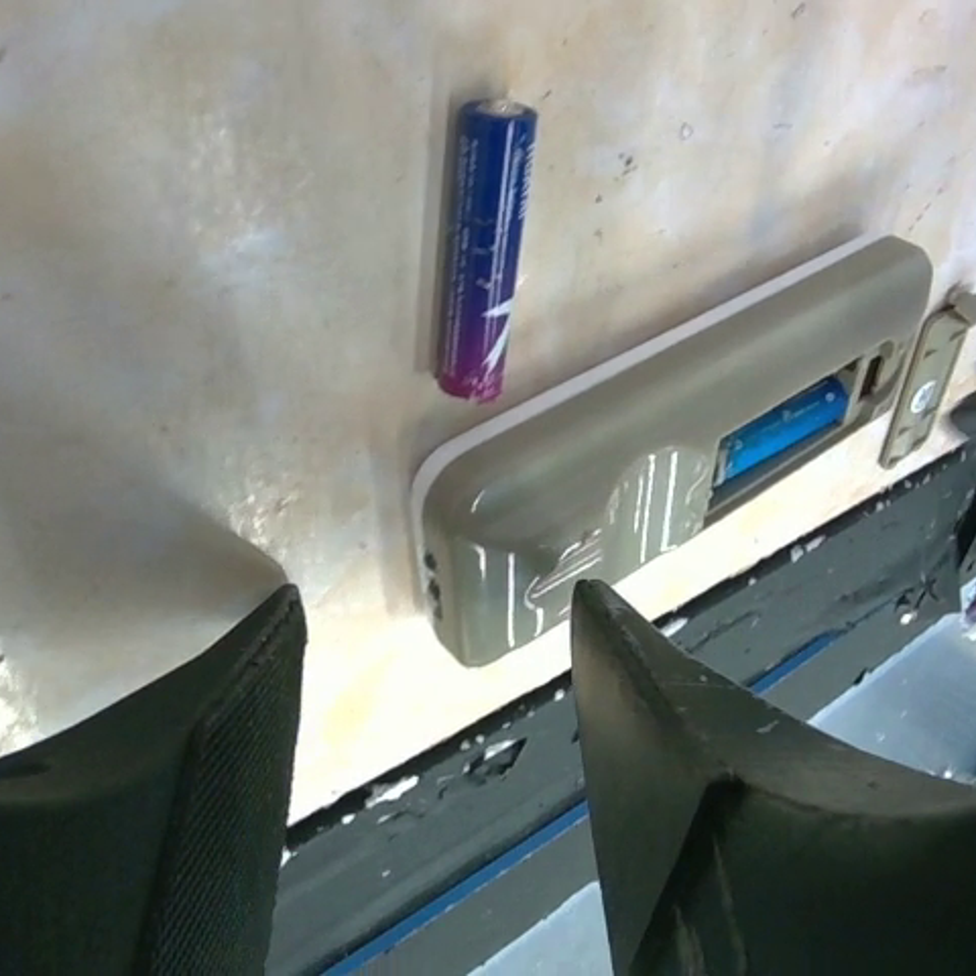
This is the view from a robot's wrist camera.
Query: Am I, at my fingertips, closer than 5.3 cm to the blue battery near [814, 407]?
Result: No
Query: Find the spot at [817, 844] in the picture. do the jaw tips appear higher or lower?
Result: Higher
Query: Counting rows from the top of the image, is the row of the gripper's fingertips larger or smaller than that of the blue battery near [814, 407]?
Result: Larger
